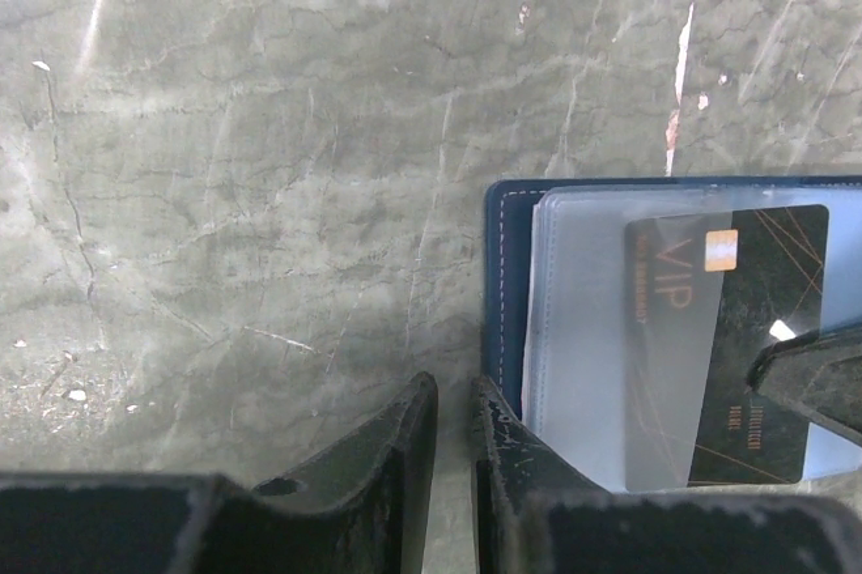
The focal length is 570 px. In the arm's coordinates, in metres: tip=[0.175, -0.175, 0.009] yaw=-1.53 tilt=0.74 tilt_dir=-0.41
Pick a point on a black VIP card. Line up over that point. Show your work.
Black VIP card: pixel (724, 268)
Going straight down, the gripper lands at: (445, 377)
Gap right in the image ≈ 0.078 m
Gap up in the image ≈ 0.029 m
Image right, in the arm's axes = (cos(yaw), sin(yaw)) = (cos(-1.53), sin(-1.53)) = (0.041, -0.999)
Image up, in the arm's axes = (-sin(yaw), cos(yaw)) = (0.999, 0.041)
Move = gap right × image right + gap up × image up = 0.078 × (0.041, -0.999) + 0.029 × (0.999, 0.041) = (0.032, -0.077) m
Goal = tip + move = (0.175, -0.175) + (0.032, -0.077) = (0.207, -0.252) m
Length of the move = √(0.032² + (-0.077)²) = 0.083 m
Lined up before moving (within 0.02 m)? 0.083 ≥ 0.02, so no
